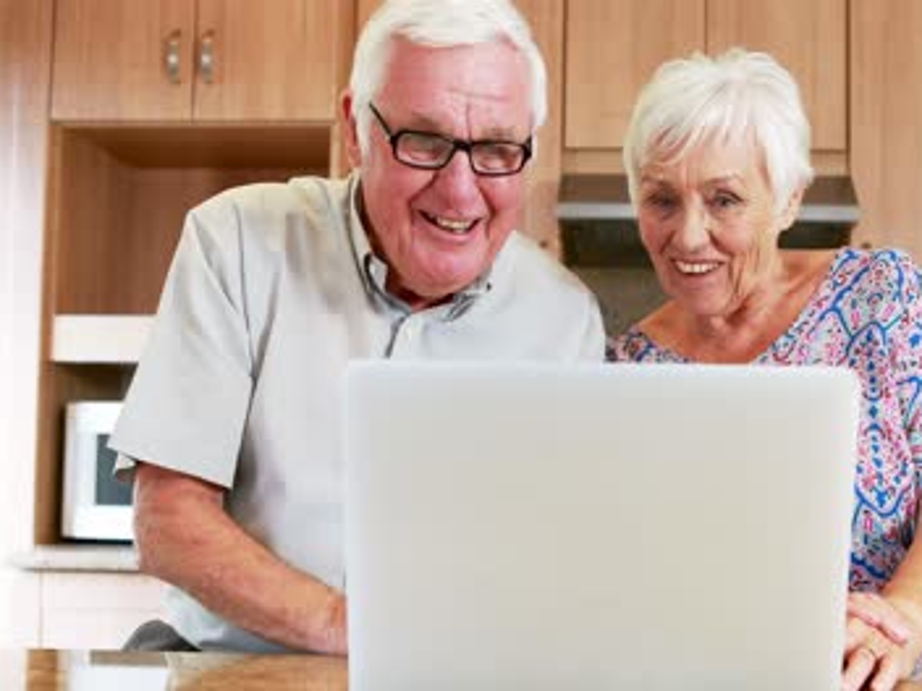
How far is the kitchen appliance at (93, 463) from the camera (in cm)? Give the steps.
Endpoints: (97, 401), (96, 542)
True size: about 27.6 cm
Size in the image = sqrt((97 - 96)^2 + (542 - 401)^2) = 141 px
Focal length: about 1380 px
Distance from the camera = focal length * true size / size in the image = 1380 * 27.6 / 141 = 270.1 cm
